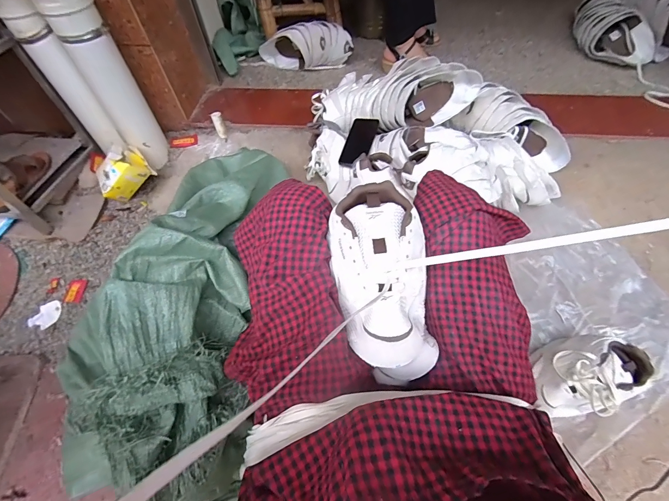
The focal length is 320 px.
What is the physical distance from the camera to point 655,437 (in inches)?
25.15

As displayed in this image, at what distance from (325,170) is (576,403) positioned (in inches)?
30.44

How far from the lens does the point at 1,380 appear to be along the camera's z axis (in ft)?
2.430

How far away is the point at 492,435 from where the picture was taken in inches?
11.04

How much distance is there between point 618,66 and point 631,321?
94.4 centimetres

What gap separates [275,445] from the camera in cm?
35.3

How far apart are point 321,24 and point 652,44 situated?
1.117m

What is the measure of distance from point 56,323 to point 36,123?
0.781 meters

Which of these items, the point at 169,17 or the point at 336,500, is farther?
the point at 169,17

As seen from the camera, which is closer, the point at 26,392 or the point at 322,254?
the point at 322,254

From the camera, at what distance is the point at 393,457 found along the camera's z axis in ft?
0.802

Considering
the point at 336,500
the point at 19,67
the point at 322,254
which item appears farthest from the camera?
the point at 19,67

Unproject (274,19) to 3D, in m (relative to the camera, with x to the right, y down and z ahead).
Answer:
(-0.220, -0.855, 1.184)

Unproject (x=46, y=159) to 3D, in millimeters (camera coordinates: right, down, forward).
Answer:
(-914, -290, 1017)

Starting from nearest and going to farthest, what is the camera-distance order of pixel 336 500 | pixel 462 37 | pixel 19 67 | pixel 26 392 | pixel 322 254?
pixel 336 500
pixel 322 254
pixel 26 392
pixel 19 67
pixel 462 37

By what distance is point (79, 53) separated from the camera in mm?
782

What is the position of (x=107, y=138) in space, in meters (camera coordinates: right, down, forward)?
(-0.713, -0.354, 1.007)

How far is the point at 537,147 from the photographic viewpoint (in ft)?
2.982

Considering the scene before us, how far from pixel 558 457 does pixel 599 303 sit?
675mm

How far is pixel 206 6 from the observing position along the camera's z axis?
119.5 centimetres

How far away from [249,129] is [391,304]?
0.909 metres

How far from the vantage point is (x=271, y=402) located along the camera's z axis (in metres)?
0.373

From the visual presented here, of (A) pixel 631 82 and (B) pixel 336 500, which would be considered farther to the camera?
(A) pixel 631 82
